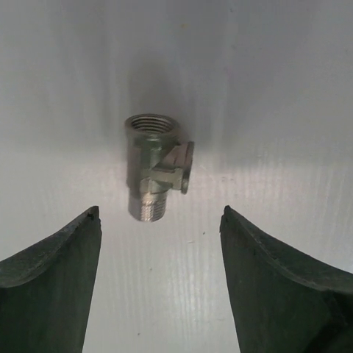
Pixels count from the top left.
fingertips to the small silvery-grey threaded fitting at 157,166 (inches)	1
